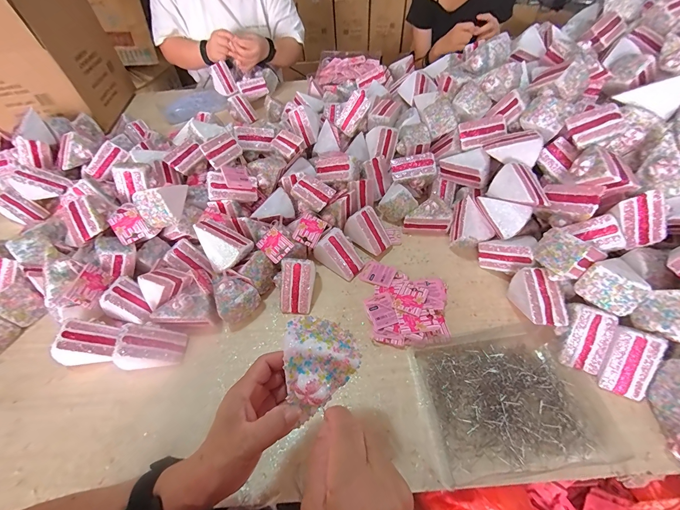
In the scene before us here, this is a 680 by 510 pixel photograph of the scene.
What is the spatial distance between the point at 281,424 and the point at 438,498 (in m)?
0.38

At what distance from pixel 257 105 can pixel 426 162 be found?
69.0 cm

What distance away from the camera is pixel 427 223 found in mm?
588

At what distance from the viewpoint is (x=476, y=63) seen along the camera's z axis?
669 mm

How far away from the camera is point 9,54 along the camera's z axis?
792mm

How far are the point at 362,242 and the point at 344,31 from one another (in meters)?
2.33

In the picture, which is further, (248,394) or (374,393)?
(374,393)

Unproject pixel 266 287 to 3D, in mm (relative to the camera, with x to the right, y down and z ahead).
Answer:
(-134, 59, 533)

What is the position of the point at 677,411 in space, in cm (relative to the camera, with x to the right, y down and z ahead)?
(42.5, 19.7, 36.9)

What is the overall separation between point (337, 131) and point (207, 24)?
29.90 inches

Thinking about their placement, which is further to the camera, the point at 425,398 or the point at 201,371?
the point at 201,371

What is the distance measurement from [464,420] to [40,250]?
0.77 m

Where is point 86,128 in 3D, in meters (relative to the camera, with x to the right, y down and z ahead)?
(-0.703, -0.352, 0.813)

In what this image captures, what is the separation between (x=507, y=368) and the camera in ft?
1.41

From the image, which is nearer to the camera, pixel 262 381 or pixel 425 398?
pixel 262 381

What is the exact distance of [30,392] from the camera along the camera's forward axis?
0.46 m

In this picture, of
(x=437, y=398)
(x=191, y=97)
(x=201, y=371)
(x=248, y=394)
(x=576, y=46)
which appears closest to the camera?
(x=248, y=394)

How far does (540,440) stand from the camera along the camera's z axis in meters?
0.38

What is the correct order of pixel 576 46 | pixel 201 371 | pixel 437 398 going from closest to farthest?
pixel 437 398
pixel 201 371
pixel 576 46

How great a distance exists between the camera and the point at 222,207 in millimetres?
576

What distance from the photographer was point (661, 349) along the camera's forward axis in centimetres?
39.3

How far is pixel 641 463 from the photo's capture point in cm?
36.9

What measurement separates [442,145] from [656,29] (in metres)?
0.48
